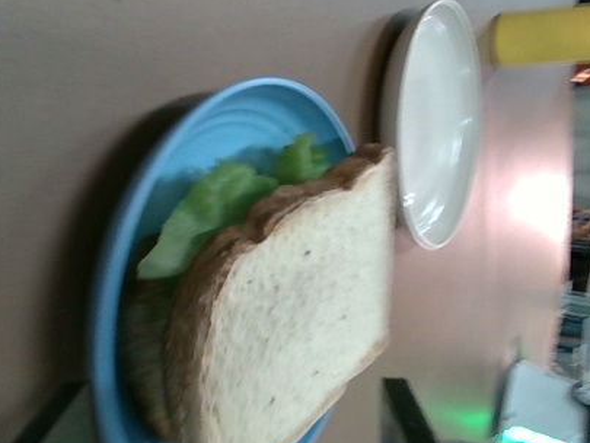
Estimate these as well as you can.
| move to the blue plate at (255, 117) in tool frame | 0.1 cm to the right, then 8.5 cm up, then 12.0 cm forward |
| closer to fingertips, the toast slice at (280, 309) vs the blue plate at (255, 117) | The toast slice |
